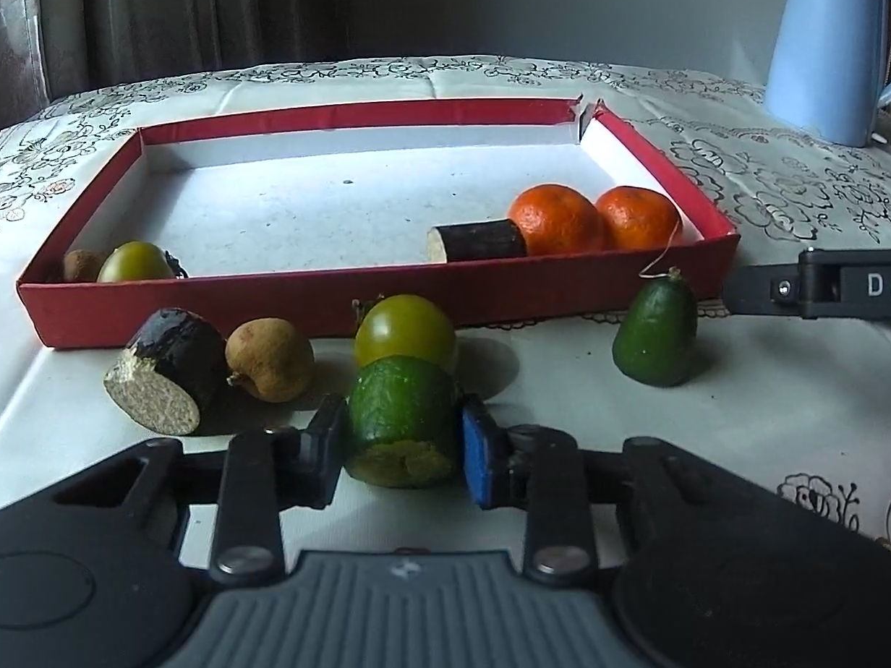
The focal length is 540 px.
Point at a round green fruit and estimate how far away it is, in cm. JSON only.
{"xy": [406, 332], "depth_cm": 16.5}
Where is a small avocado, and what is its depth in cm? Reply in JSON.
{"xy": [655, 336], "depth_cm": 17.4}
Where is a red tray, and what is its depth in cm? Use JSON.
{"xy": [290, 309], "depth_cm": 18.9}
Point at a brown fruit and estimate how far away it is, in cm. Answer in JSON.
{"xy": [270, 360], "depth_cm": 16.5}
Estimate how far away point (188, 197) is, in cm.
30.4
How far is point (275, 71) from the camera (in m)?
0.573
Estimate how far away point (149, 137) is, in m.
0.325
